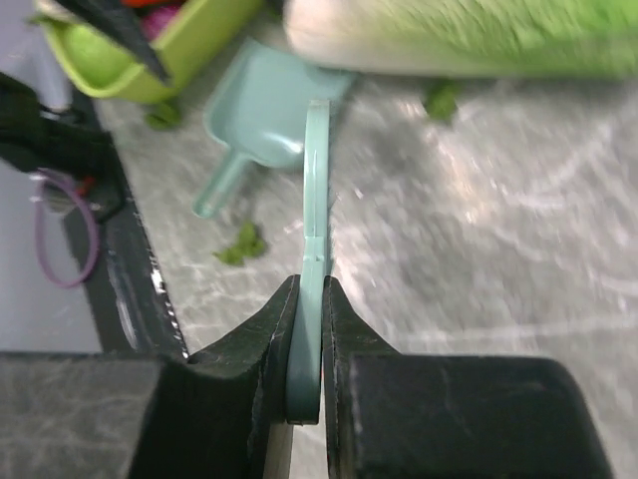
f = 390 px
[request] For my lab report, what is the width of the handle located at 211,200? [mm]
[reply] 27
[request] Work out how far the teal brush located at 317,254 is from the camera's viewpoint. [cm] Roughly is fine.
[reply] 15
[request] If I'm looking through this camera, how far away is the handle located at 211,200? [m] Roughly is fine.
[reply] 0.45
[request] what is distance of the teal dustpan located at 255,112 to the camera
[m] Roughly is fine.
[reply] 0.44
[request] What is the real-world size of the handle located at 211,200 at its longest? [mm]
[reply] 89
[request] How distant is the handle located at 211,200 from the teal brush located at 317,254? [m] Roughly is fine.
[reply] 0.33
